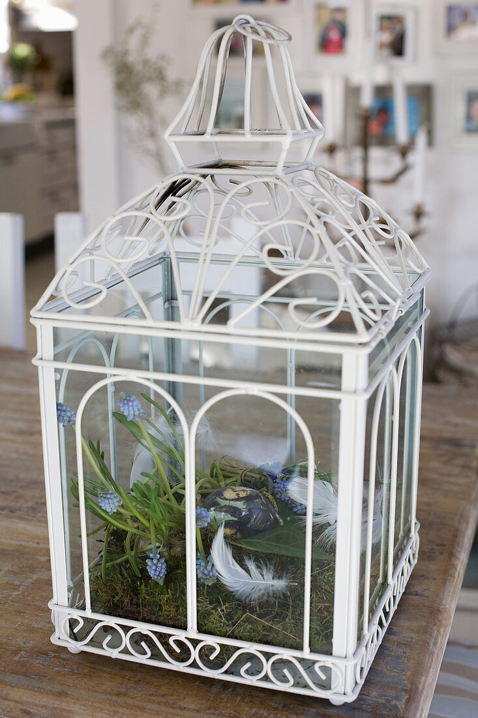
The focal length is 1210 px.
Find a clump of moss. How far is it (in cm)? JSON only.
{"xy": [220, 600], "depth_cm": 88.1}
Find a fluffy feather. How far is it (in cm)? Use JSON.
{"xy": [330, 510], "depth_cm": 86.0}
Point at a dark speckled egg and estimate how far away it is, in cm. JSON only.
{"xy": [240, 510], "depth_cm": 87.0}
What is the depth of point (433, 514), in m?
1.16
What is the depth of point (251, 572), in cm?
86.3
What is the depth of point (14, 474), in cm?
127.3
